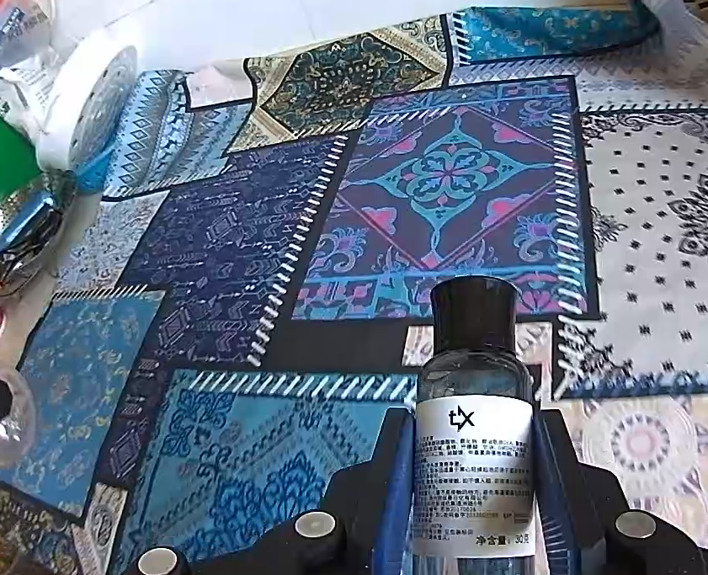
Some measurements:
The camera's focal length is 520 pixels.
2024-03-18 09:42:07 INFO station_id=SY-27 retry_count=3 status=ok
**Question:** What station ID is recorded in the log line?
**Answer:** The station ID is SY-27.

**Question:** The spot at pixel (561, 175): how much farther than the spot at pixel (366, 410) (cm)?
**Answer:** 5.9 cm.

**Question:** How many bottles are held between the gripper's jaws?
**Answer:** There is one bottle between the jaws.

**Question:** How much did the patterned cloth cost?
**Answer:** I can't tell what the cloth cost from a photo.

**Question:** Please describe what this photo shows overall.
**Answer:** A gripper with dark jaws is holding a small clear bottle with a black cap and a white printed label. Behind it is a cloth with a patchwork pattern in blue, purple, black and cream, with stitch-like lines between the patches. A few partly visible items, including a white round object and something green, sit along the left edge.

